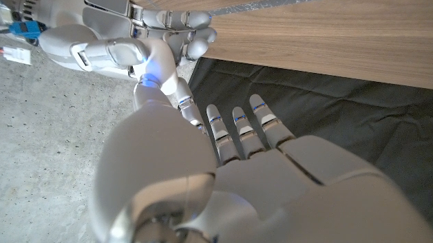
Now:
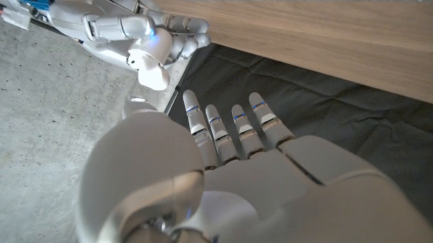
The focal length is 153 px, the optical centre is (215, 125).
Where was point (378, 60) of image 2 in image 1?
[390, 53]
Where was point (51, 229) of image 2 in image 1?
out of view
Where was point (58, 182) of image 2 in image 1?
[64, 215]
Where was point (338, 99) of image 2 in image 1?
[349, 99]
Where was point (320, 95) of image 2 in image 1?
[329, 97]
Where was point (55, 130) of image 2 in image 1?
[60, 161]
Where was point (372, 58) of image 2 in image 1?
[383, 52]
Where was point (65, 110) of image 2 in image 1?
[70, 140]
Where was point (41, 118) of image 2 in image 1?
[46, 150]
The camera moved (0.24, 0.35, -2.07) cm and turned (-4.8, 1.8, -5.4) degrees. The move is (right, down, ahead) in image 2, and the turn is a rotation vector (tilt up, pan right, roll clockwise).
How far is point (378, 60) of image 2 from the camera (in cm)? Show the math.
Same point in image 1: (390, 53)
Lens distortion: small, but non-square pixels can throw off triangulation
Depth by eye: about 29.5 cm
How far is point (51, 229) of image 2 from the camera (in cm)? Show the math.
Same point in image 1: out of view, so can't triangulate
Depth by eye: about 80.6 cm
